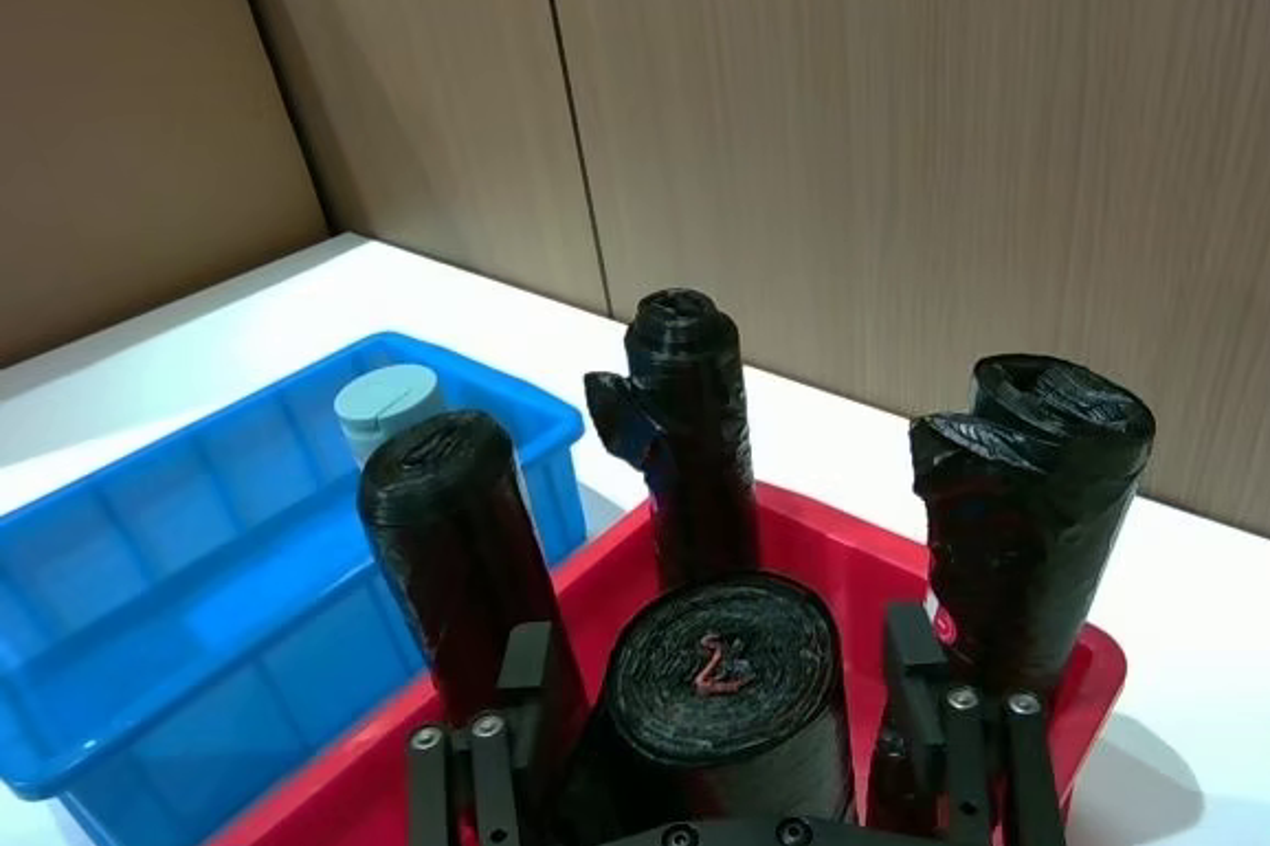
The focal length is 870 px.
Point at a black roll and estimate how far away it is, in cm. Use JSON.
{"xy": [671, 418], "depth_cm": 28.1}
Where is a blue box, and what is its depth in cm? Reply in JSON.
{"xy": [203, 622], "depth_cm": 40.7}
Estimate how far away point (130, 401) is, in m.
0.616
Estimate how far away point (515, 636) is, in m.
0.159
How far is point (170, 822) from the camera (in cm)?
30.2
